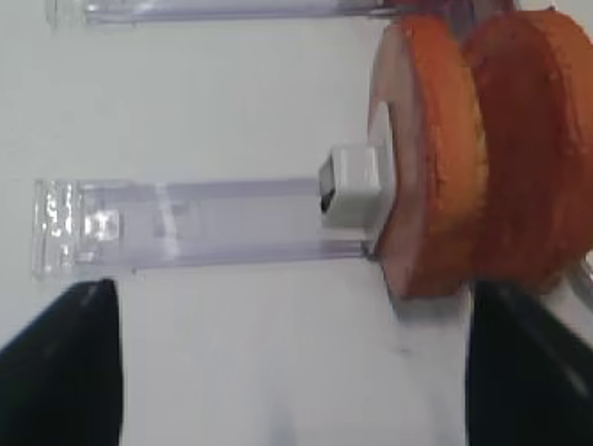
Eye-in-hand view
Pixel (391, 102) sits 29cm from the camera.
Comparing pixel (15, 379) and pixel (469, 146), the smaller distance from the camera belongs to pixel (15, 379).
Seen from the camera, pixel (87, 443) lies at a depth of 11cm.
